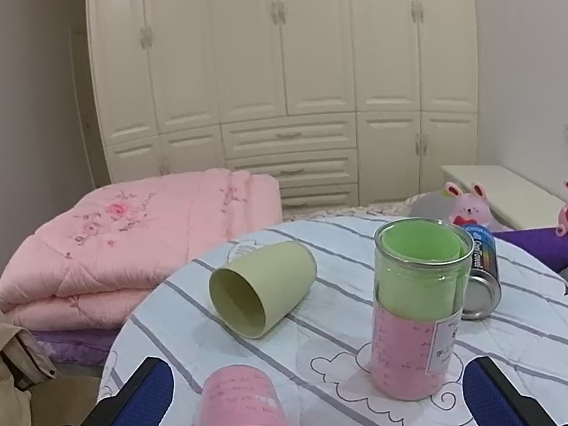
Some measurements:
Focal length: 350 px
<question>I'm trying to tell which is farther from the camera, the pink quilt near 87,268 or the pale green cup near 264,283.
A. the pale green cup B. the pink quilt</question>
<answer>B</answer>
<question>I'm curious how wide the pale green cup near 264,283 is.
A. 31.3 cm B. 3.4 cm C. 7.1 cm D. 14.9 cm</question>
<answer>C</answer>
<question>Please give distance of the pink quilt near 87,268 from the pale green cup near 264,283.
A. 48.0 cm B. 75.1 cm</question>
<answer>B</answer>
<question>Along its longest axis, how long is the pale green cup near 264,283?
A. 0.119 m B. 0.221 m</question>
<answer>A</answer>
